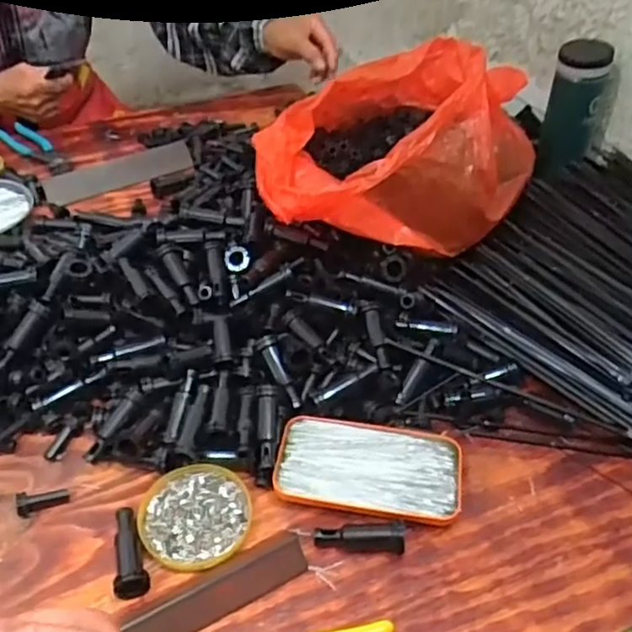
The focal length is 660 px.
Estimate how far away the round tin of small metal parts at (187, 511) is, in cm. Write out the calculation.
Opposite edges: (136, 518), (252, 518)
True size ≈ 8.8 cm
Size in the image = 252 - 136 = 116 px
Depth = focal length · true size / size in the image = 660 · 8.8 / 116 = 50.1 cm
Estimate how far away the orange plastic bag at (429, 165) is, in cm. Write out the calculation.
Opposite edges: (252, 146), (533, 148)
True size ≈ 30.4 cm
Size in the image = √((533 - 252)² + (148 - 146)²) = 281 px
Depth = focal length · true size / size in the image = 660 · 30.4 / 281 = 71.4 cm
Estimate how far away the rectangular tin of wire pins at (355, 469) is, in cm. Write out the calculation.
Opposite edges: (276, 455), (461, 485)
True size ≈ 15.0 cm
Size in the image = √((461 - 276)² + (485 - 455)²) = 187 px
Depth = focal length · true size / size in the image = 660 · 15.0 / 187 = 52.9 cm
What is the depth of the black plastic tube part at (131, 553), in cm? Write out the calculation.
Opposite edges: (129, 507), (129, 600)
True size ≈ 6.7 cm
Size in the image = 600 - 507 = 93 px
Depth = focal length · true size / size in the image = 660 · 6.7 / 93 = 47.5 cm
